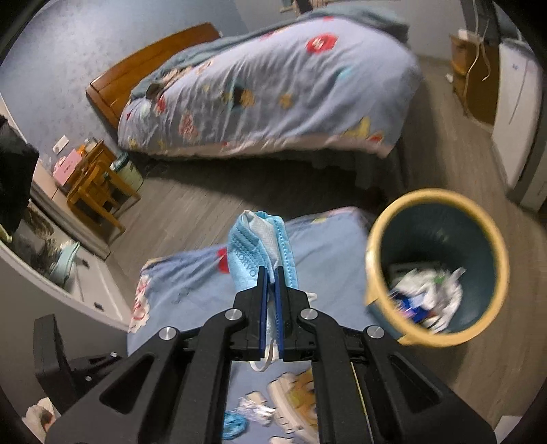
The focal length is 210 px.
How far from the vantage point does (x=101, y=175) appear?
1197mm

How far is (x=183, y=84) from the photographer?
698mm

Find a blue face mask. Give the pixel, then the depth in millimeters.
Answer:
[255, 246], 135 millimeters

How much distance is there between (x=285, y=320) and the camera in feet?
0.261

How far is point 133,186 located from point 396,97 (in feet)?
5.393

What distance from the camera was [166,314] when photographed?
36.4cm

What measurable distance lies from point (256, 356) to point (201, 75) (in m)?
0.855

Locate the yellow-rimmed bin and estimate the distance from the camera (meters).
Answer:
(376, 239), 0.285 meters

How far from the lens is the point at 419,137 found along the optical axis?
0.721 m

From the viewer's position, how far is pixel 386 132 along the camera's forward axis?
0.915ft

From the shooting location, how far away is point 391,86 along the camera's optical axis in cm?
24.6

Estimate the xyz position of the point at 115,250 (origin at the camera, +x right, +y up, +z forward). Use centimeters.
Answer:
(-96.1, -16.5, 103.1)

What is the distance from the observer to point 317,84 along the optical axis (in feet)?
1.179

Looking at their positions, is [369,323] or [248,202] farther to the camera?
[248,202]

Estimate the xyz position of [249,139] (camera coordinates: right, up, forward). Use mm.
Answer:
(-65, 255, 602)

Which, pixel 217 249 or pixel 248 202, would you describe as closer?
pixel 217 249

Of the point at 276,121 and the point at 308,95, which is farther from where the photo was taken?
the point at 276,121

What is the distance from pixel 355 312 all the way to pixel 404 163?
0.403 metres

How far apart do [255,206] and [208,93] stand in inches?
18.22
